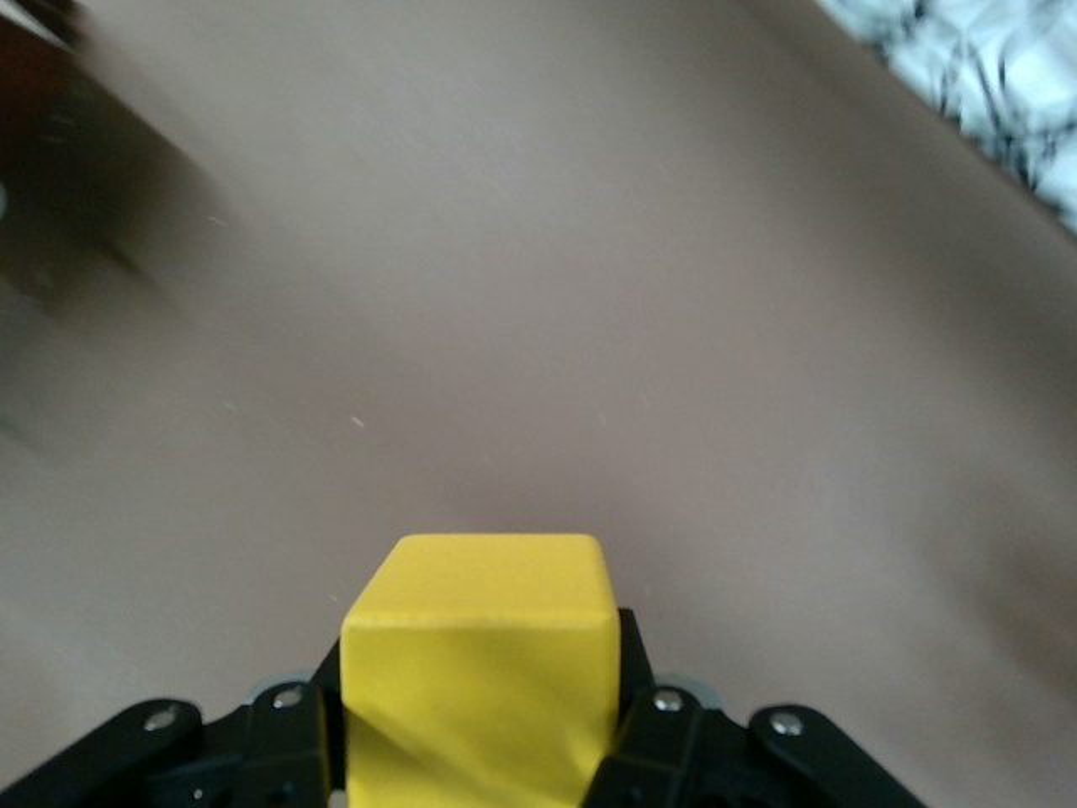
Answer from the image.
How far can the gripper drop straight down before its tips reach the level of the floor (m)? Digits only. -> 0.35
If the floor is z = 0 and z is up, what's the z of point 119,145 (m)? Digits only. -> 0.00
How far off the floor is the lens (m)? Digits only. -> 0.51
